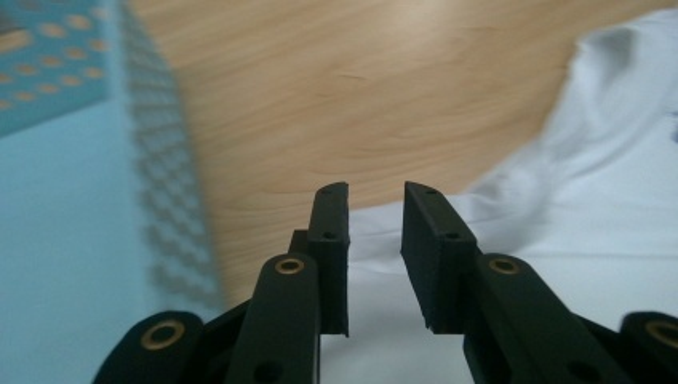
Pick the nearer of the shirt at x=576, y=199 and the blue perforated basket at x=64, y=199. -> shirt
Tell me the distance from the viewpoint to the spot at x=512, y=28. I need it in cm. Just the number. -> 23.3
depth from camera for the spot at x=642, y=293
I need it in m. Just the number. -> 0.158
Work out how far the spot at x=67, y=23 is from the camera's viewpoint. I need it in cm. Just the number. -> 20.6
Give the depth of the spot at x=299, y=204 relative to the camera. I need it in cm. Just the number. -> 19.6
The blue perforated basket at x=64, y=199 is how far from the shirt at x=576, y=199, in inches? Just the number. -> 11.9
